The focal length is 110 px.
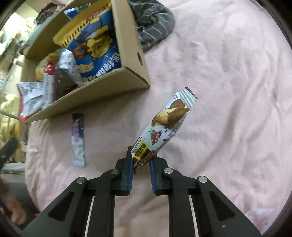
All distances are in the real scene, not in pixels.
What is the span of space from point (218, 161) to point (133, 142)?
0.353 ft

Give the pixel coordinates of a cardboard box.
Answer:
(109,85)

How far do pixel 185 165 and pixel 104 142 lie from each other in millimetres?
112

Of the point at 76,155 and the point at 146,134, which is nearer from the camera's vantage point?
the point at 146,134

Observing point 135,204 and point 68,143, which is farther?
point 68,143

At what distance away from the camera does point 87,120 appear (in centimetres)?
17.0

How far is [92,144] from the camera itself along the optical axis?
159 mm

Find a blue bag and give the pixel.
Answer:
(95, 45)

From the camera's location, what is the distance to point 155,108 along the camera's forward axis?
140 mm

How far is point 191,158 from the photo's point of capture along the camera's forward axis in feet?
0.365

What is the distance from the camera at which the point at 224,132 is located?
10.2 centimetres

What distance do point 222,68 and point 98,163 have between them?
231mm

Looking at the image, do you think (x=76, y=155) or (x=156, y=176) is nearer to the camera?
(x=156, y=176)

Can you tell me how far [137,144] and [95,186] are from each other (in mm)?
47

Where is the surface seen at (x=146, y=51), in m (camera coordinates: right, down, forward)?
(0.010, -0.123, 0.171)

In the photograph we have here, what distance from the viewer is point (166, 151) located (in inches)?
4.89

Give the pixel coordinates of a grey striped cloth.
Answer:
(155, 23)

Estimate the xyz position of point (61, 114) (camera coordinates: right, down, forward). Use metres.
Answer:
(-0.171, -0.014, 0.197)

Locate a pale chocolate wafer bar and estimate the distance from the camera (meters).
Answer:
(169, 120), 0.072 meters

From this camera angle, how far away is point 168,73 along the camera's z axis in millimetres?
148

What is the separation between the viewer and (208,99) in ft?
0.394
